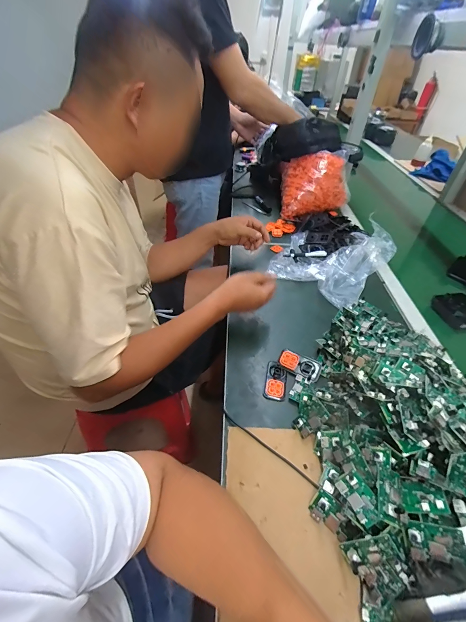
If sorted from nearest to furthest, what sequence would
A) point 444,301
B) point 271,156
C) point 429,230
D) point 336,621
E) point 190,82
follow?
1. point 336,621
2. point 190,82
3. point 444,301
4. point 271,156
5. point 429,230

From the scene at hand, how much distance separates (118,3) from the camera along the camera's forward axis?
0.34 meters

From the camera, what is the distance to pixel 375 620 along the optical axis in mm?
284

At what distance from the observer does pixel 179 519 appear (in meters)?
0.30

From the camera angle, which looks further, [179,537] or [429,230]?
[429,230]

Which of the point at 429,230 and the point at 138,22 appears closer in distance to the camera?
the point at 138,22

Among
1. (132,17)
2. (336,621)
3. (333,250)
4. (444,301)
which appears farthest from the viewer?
(333,250)

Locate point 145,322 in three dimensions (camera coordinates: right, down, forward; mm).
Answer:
(-199, 26, 638)

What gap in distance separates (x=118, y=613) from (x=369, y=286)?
753 mm

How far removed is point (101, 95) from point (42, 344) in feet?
1.32

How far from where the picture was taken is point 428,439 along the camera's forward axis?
0.35 metres

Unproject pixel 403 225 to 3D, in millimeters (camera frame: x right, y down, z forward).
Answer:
(793, -396, 1297)

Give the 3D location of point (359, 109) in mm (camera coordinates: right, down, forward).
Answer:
(413, -654, 908)

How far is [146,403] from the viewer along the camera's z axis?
2.349 ft

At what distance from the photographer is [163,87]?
1.344ft

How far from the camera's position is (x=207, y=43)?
1.385 ft

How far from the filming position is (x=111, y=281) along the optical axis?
1.349ft

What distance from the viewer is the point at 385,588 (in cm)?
28.8

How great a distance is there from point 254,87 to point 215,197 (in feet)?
1.19

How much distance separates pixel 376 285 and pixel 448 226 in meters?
0.70

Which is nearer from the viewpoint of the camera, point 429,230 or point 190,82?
point 190,82

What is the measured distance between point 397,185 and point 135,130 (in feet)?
5.63

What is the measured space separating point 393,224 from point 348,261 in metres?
0.78
